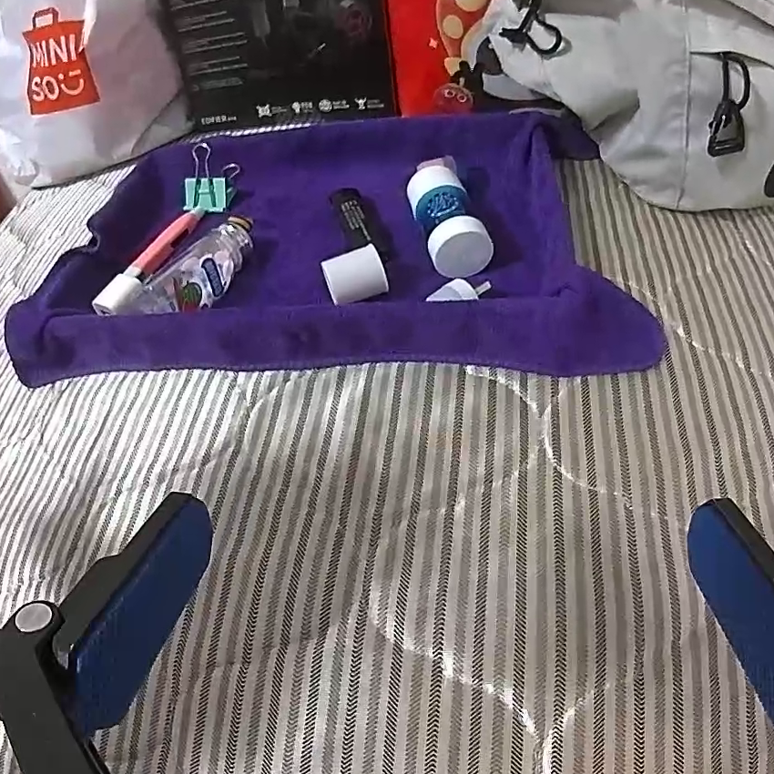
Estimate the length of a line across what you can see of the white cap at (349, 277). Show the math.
Real size: about 3.3 cm
Edge pixels: (326, 285), (384, 266)
Size in pixels = sqrt((384 - 326)^2 + (285 - 266)^2) = 61 px
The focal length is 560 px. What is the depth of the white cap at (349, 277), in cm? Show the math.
Distance from the camera = focal length * real size / size in pixels = 560 * 3.3 / 61 = 30.3 cm
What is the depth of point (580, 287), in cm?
27.0
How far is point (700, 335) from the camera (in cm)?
29.6
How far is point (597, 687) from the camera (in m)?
0.18
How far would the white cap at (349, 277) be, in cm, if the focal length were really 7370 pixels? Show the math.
Distance from the camera = focal length * real size / size in pixels = 7370 * 3.3 / 61 = 398.7 cm
